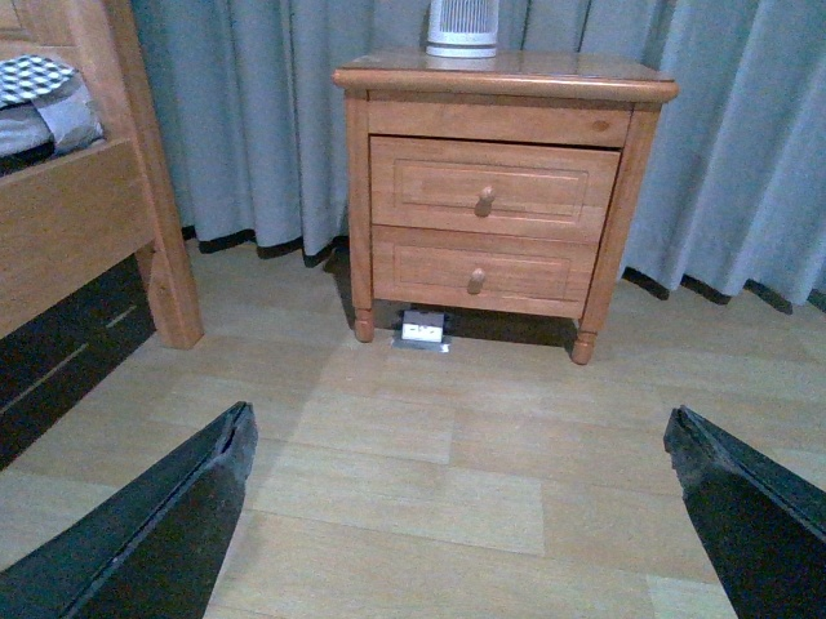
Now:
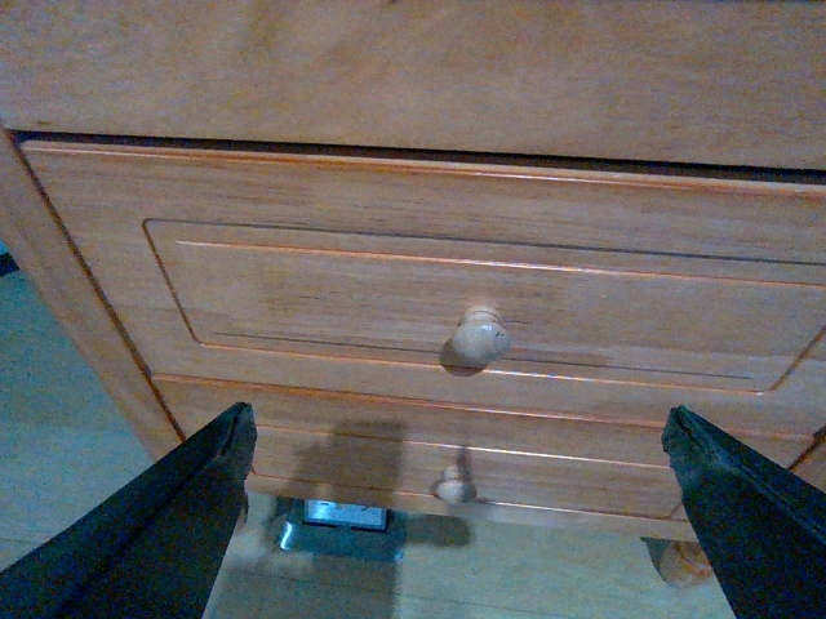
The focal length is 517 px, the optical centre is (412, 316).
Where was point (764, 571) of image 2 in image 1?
on the gripper
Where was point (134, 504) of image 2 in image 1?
on the gripper
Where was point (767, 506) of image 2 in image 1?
on the gripper
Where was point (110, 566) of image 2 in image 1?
on the gripper
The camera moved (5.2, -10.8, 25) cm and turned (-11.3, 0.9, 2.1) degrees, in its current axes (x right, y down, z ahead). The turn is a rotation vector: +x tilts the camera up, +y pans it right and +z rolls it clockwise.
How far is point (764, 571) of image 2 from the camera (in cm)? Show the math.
In image 1: it moves with the camera, so can't triangulate
Depth by eye ≈ 7.7 cm
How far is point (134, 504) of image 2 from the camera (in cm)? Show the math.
In image 1: it moves with the camera, so can't triangulate
Depth by eye ≈ 7.1 cm
